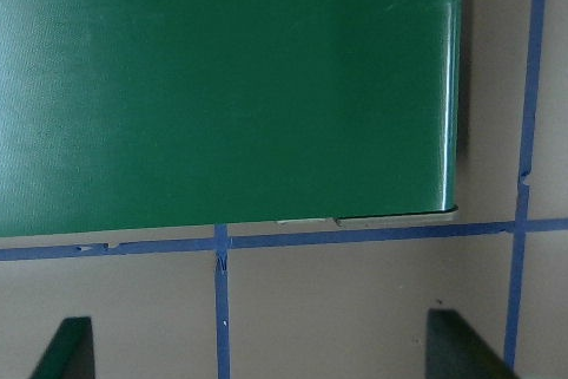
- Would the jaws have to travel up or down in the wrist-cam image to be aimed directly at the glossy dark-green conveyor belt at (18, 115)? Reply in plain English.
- The gripper should go up.
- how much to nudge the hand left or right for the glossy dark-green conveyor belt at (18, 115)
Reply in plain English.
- For the glossy dark-green conveyor belt at (18, 115): 0.132m to the left.
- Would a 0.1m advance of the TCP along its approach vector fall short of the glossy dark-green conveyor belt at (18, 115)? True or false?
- True
